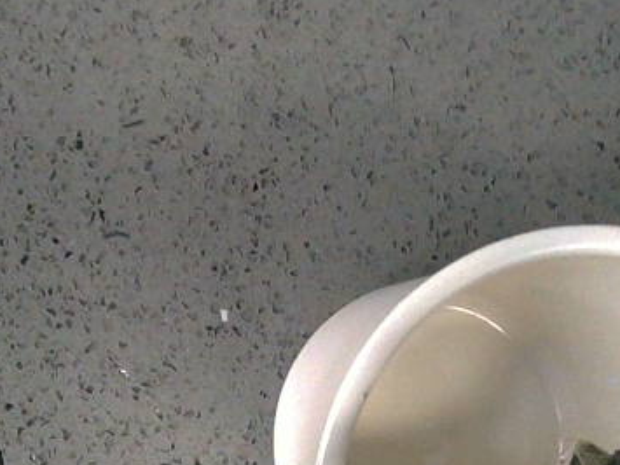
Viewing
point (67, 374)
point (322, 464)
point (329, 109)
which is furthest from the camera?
point (329, 109)

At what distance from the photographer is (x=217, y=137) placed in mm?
193

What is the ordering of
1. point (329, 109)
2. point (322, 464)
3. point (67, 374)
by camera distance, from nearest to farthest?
point (322, 464)
point (67, 374)
point (329, 109)

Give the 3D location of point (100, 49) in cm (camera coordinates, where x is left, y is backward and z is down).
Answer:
(5.7, -19.1, -5.0)

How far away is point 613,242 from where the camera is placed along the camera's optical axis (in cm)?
11.2

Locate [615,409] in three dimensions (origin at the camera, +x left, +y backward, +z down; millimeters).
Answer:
(-72, -172, 43)

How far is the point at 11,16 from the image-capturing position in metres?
0.188

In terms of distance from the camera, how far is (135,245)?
184 millimetres

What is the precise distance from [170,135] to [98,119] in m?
0.020

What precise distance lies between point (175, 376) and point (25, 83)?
0.089m

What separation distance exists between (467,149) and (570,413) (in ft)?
0.251

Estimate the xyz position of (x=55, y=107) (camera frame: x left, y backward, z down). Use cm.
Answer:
(6.9, -18.6, -3.4)

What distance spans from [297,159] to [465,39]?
59 millimetres

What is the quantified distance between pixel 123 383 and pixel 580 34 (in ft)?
0.531

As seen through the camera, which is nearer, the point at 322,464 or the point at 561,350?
the point at 322,464

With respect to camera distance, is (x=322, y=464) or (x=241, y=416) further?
(x=241, y=416)

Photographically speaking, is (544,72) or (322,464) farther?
(544,72)

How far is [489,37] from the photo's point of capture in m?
0.211

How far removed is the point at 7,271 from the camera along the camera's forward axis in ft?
0.581

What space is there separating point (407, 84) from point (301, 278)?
6.2cm

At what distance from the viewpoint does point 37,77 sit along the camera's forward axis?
0.187 m

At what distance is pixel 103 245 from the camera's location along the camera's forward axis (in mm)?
183

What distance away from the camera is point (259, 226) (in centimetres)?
19.1
